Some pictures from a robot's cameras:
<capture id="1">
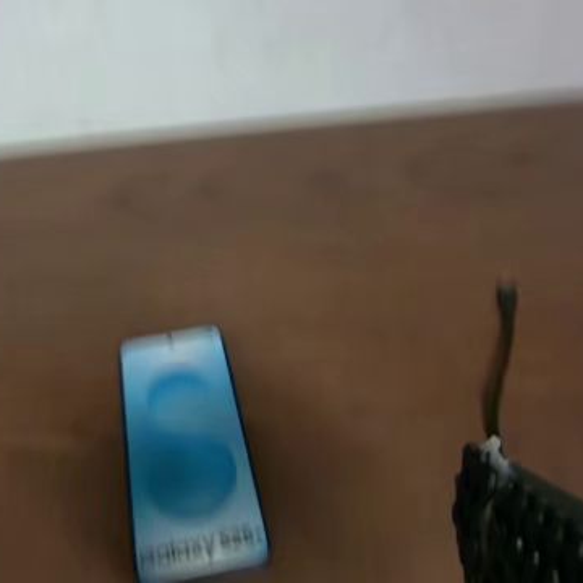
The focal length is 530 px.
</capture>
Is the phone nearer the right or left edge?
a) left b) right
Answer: a) left
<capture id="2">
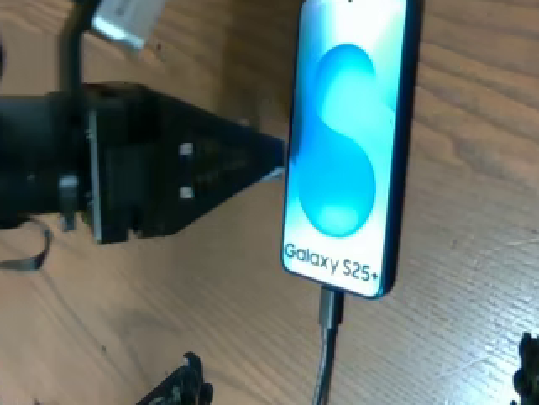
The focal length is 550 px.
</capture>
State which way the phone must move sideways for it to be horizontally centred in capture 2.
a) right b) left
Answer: b) left
